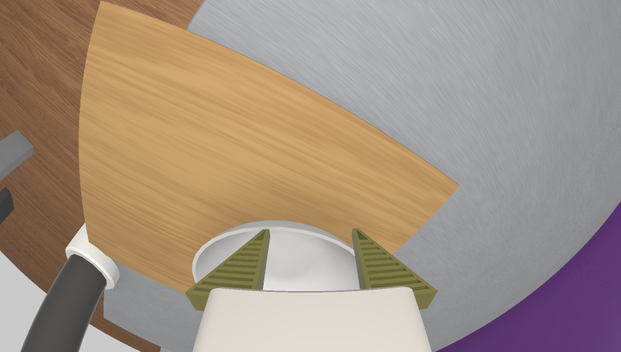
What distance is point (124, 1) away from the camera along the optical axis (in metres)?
0.557

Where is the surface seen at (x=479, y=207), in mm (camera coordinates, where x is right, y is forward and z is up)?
(168, 209, -31)

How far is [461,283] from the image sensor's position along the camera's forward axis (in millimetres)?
286

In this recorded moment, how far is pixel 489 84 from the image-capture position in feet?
0.478

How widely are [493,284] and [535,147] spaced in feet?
0.839

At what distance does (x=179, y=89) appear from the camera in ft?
0.472

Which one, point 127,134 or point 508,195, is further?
point 508,195

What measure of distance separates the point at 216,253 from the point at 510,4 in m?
0.311

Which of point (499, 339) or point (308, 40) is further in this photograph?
point (499, 339)

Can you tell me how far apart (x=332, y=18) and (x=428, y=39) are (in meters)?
0.063

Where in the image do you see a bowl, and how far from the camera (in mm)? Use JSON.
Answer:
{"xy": [287, 257], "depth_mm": 224}

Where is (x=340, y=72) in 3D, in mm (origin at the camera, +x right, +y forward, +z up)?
(18, 145, 64)

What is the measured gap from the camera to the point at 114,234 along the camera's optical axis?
21.7 centimetres

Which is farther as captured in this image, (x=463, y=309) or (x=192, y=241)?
(x=463, y=309)

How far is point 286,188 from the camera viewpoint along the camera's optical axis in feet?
0.616

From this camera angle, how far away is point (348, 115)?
158 millimetres

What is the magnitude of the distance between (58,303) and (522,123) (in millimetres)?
509

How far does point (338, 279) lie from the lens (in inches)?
8.88
